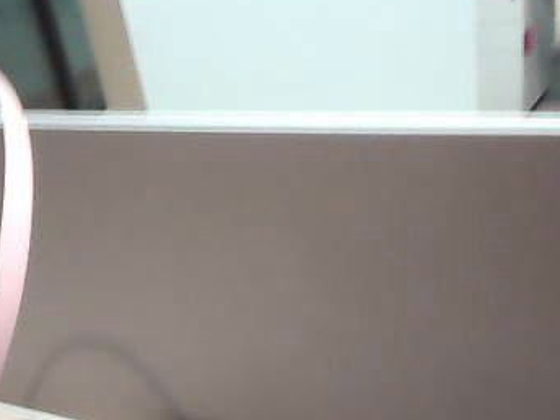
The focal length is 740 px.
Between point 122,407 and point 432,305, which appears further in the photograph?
point 122,407

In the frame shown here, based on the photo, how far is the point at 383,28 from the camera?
2.096m

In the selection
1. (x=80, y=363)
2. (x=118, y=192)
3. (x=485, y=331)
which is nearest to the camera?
(x=485, y=331)

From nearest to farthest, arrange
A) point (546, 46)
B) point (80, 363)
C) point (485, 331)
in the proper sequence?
point (485, 331) → point (80, 363) → point (546, 46)

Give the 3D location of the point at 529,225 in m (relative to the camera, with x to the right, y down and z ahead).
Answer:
(0.143, 0.009, 0.431)

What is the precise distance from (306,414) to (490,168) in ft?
0.870

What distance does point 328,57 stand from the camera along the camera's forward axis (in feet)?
6.810

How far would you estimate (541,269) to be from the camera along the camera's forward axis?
440mm

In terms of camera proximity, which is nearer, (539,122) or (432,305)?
(539,122)

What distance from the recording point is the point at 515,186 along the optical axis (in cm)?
42.3

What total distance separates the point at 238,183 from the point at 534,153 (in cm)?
18.9

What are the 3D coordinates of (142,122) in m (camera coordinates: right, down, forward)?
(-0.095, -0.060, 0.516)

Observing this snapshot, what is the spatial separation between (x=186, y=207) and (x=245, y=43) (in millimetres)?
1523

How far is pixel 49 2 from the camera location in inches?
162.93

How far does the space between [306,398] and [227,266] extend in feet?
0.418

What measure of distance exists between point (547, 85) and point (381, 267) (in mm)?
3522

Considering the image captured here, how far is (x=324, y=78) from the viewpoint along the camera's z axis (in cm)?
209.6

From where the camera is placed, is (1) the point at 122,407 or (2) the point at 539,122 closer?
(2) the point at 539,122

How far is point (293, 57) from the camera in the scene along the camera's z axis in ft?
6.711

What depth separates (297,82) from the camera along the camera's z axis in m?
2.074

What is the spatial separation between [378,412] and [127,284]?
223mm

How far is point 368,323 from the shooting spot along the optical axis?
20.18 inches

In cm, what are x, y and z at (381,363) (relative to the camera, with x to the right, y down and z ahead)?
(7.3, 11.0, 52.6)
